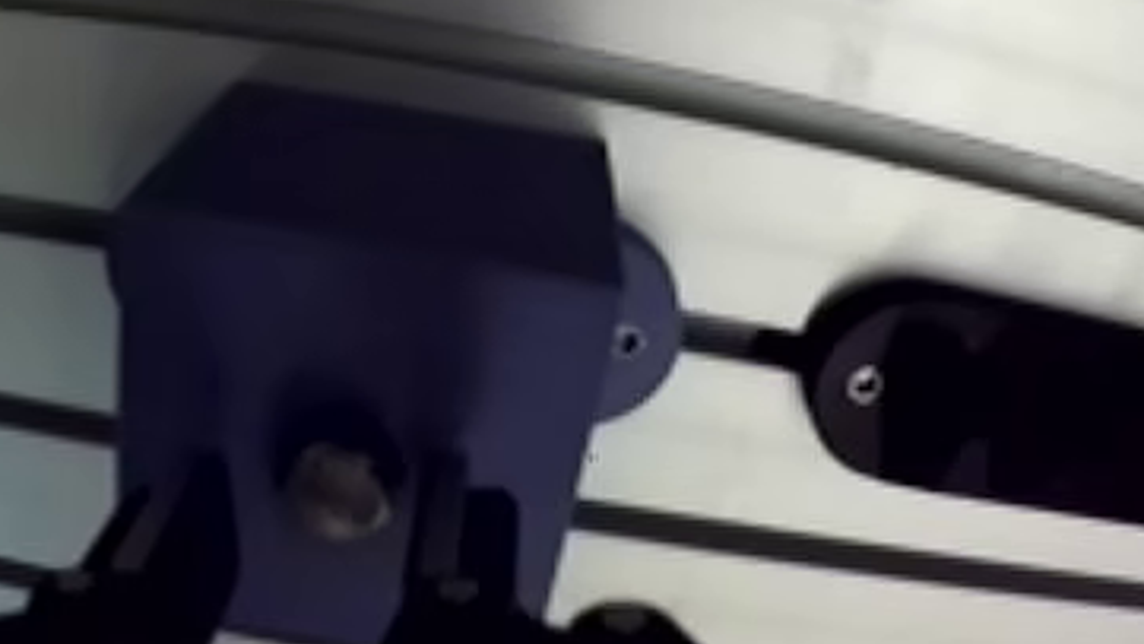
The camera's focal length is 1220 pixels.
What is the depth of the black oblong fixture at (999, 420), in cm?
26.0
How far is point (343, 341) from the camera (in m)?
0.179
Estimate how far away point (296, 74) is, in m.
0.229
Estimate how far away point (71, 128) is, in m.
0.234
